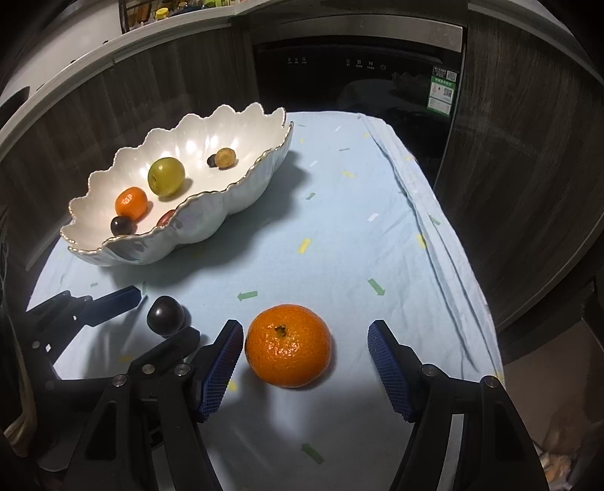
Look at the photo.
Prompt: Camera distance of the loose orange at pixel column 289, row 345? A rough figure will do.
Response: About 4 inches.

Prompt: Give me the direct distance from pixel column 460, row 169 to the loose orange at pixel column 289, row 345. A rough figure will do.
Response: About 16 inches.

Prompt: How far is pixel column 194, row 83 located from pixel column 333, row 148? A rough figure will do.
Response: About 21 inches.

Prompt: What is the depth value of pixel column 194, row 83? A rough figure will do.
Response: About 18 inches.

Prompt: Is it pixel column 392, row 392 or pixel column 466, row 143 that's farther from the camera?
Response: Pixel column 466, row 143.

